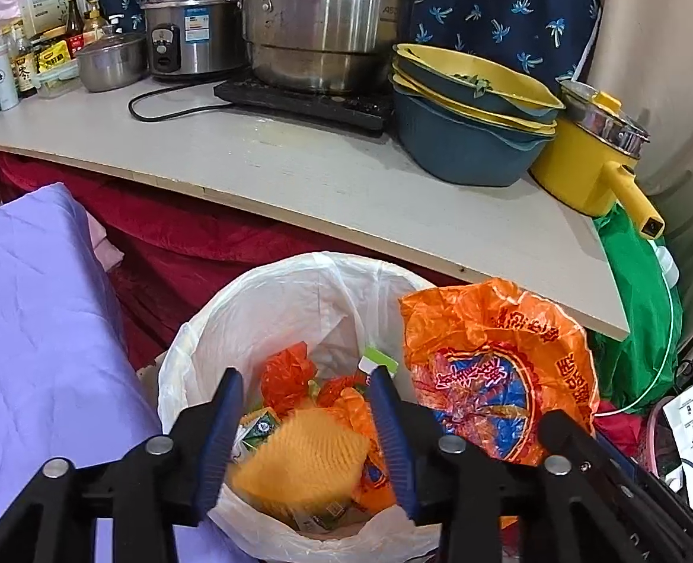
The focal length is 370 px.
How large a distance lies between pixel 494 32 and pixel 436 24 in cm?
17.0

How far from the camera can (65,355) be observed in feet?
0.786

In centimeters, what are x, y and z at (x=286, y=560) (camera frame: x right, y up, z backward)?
(-2.8, -15.2, -15.4)

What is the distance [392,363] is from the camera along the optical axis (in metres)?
0.351

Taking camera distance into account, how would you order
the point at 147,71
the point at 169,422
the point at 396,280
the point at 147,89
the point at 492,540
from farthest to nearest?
the point at 147,71 → the point at 147,89 → the point at 396,280 → the point at 169,422 → the point at 492,540

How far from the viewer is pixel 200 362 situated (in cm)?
25.4

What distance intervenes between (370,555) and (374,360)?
0.214 metres

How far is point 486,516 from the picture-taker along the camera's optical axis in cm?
5.4

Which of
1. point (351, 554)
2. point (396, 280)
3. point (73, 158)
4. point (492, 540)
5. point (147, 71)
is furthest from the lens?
point (147, 71)

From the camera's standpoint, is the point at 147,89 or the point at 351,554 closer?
the point at 351,554

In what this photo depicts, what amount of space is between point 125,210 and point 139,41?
17.08 inches

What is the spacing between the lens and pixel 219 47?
59.3 centimetres

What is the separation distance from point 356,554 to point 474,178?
0.420 meters

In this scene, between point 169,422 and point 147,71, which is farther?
point 147,71

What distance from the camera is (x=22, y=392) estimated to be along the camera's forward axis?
0.203 meters

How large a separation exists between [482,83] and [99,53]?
2.507 ft

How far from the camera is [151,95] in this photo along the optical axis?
569 mm

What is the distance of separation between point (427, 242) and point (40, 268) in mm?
414

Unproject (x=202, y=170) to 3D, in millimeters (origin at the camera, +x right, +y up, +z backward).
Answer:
(-166, 130, -388)

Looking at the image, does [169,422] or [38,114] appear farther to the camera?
[38,114]

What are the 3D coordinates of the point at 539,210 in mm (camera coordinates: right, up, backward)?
(267, 96, -444)

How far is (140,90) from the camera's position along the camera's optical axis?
60.3 cm

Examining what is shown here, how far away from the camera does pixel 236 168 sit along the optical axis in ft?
1.312
